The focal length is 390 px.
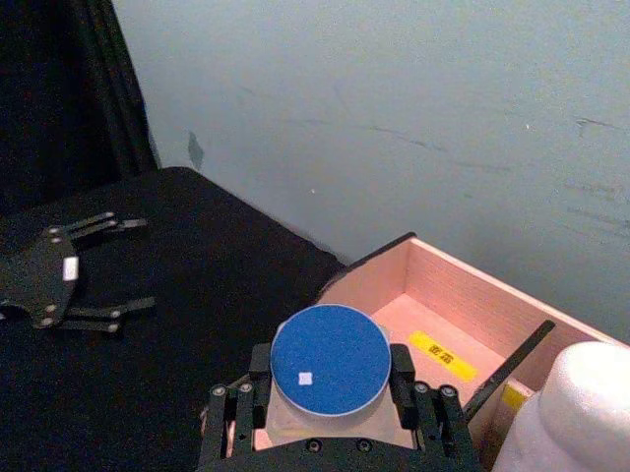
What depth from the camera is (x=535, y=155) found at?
0.897ft

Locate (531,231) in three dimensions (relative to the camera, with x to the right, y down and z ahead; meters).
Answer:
(0.169, -0.004, 0.299)

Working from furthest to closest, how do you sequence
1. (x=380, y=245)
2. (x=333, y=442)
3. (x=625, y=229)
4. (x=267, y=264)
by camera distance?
(x=267, y=264) → (x=380, y=245) → (x=625, y=229) → (x=333, y=442)

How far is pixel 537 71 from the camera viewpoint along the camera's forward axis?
0.250 m

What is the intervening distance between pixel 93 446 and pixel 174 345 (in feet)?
0.358

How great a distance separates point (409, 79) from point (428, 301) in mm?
186

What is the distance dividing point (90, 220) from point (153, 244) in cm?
24.8

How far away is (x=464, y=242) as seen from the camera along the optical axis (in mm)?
352

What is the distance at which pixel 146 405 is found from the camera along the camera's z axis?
0.340 meters

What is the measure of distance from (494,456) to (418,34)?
30.0cm

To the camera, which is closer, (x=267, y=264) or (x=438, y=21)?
(x=438, y=21)

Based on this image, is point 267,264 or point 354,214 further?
point 267,264

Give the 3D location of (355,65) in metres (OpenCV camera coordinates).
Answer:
(0.040, -0.161, 0.363)

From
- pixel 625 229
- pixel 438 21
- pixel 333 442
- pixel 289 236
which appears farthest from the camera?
pixel 289 236

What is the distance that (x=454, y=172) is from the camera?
1.081 ft

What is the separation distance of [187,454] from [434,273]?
0.777ft

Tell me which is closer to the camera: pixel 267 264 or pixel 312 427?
pixel 312 427

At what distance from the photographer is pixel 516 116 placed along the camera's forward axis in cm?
27.3

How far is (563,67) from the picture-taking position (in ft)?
0.785

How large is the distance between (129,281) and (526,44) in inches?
18.72

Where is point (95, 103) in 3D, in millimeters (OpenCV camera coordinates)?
(-444, -272, 786)

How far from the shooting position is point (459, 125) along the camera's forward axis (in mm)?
309

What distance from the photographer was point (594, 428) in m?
0.117
